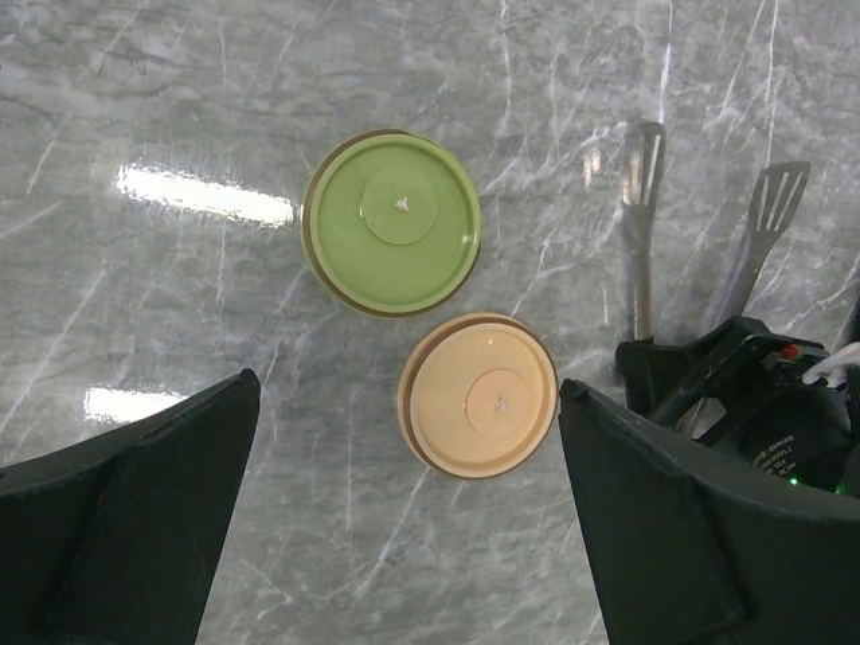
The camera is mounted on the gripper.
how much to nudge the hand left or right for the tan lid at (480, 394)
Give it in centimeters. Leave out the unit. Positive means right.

3.9

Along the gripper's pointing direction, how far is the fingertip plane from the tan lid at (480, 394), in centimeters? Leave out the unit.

10.7

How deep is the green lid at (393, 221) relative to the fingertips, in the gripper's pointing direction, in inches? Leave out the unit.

6.6

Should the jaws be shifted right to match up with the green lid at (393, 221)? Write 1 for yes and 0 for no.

0

